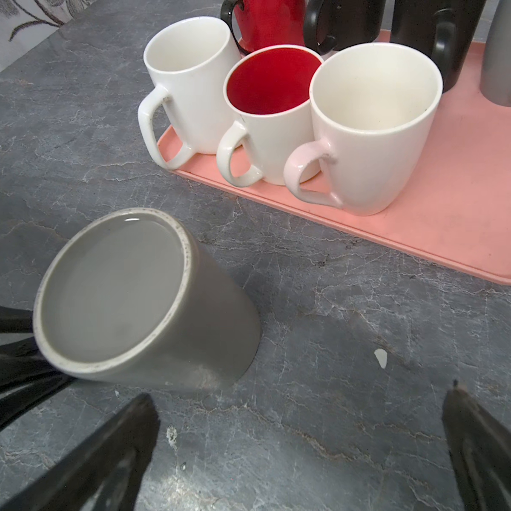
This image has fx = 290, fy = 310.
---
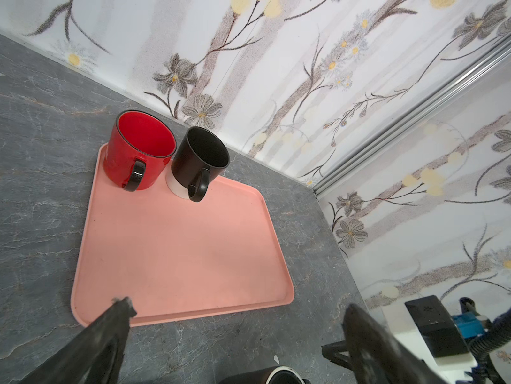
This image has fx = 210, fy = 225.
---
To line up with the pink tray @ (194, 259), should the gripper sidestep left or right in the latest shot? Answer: Left.
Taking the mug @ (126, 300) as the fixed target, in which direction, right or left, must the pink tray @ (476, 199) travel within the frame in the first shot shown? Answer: Left.
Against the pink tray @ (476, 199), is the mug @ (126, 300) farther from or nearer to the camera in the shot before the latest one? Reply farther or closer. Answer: Closer.
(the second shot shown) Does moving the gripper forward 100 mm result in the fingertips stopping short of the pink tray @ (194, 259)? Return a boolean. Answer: True
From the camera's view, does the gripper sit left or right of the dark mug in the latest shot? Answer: Right.
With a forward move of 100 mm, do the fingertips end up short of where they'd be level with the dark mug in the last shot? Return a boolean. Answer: True
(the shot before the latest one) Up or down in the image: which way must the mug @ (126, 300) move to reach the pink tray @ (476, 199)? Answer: Up.
